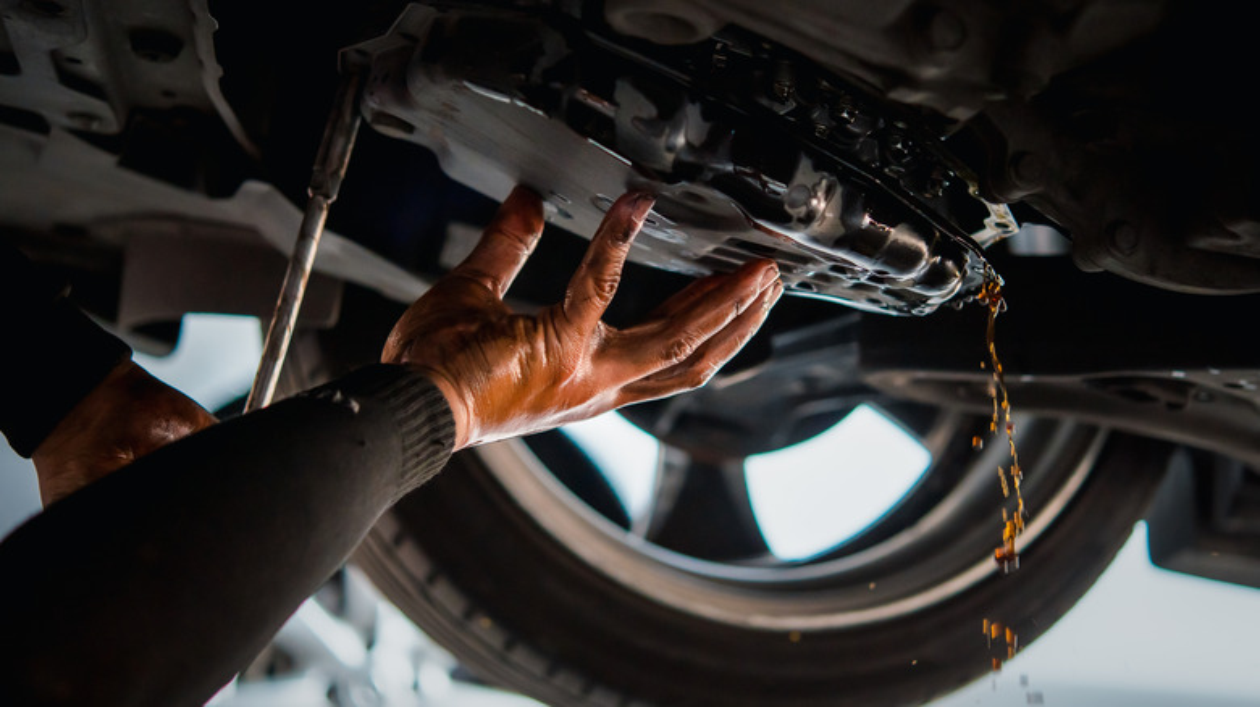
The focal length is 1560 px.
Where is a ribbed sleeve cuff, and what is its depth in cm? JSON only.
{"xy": [407, 415], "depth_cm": 83.6}
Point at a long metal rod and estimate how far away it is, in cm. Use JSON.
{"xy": [307, 236], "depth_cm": 97.3}
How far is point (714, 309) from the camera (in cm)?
98.9
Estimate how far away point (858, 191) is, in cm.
87.1
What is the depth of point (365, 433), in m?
0.80
